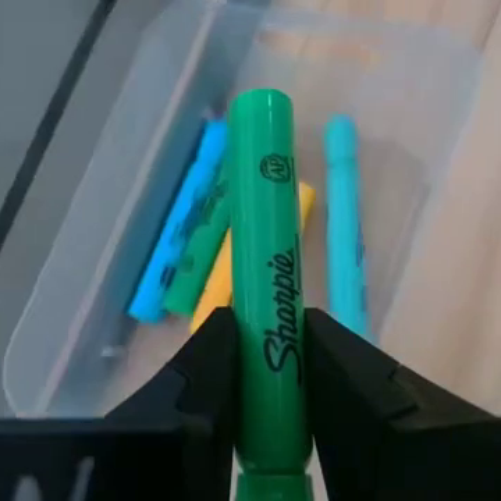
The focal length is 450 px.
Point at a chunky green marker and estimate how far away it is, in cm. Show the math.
Position in the image: (267, 265)
Opposite edges: (233, 296), (301, 294)
Apparent span = √((301 − 233)² + (296 − 294)²) = 68 px
Actual span ≈ 1.4 cm
Depth = focal length × actual span / apparent span = 450 × 1.4 / 68 = 9.3 cm
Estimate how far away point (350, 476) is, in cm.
7.1
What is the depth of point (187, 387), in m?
0.068
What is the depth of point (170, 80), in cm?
23.2
